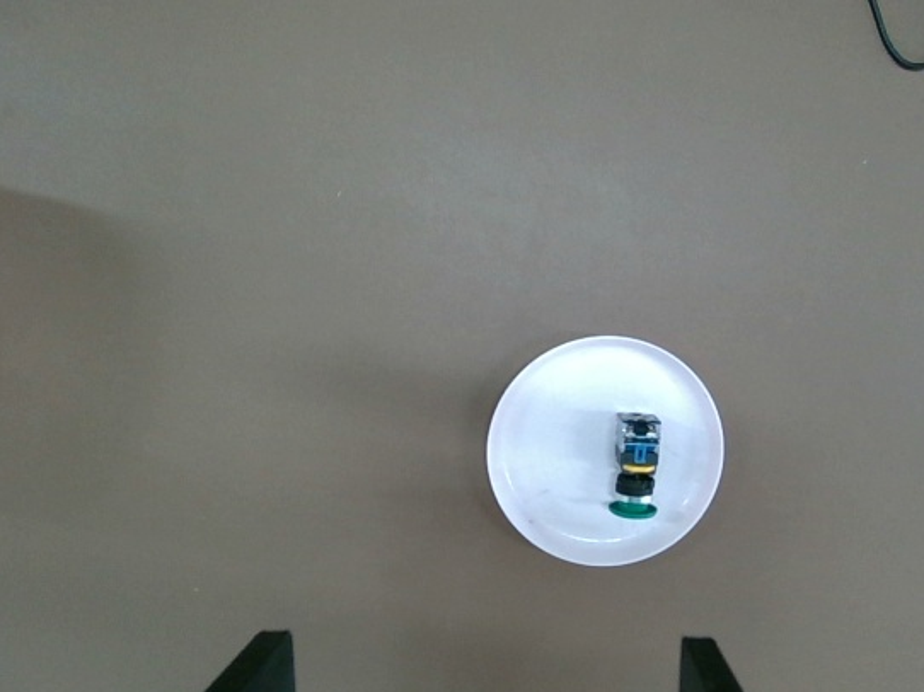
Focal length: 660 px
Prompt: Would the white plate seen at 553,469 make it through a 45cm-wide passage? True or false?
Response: true

